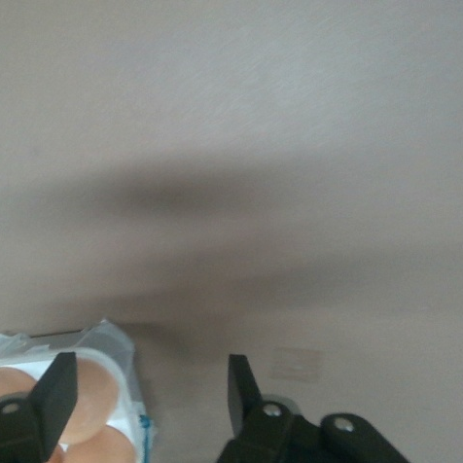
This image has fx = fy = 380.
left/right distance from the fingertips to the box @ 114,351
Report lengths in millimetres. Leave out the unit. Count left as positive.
+26
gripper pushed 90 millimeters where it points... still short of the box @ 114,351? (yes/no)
no
